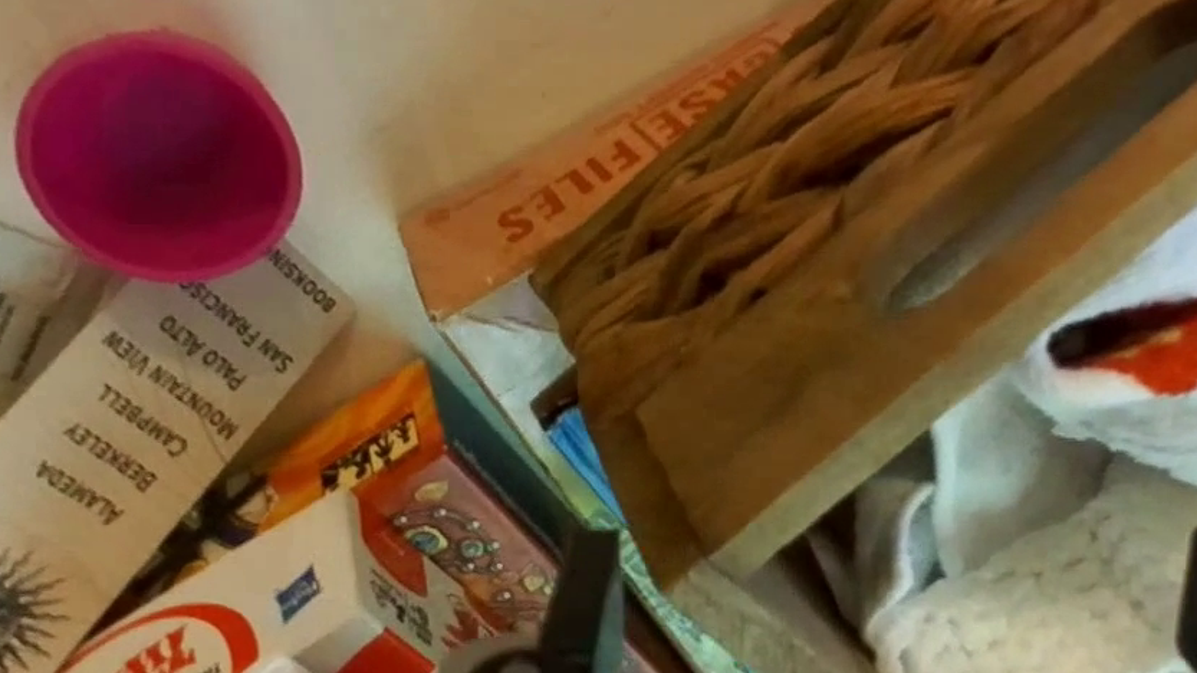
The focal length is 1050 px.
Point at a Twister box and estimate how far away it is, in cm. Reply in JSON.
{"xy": [309, 597], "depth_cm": 25.8}
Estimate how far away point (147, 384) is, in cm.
28.1
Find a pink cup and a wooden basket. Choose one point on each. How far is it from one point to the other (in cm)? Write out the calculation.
Pink cup: at (157, 137), depth ≈ 26.6 cm
Wooden basket: at (756, 407), depth ≈ 18.3 cm
Offset across the image ≈ 16.3 cm
Depth offset = 26.6 - 18.3 = 8.3 cm
Total distance = √(offset across the image² + depth offset²) = √(16.3² + 8.3²) = 18.3 cm
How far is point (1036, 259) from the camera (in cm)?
16.5
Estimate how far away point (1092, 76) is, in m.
0.183
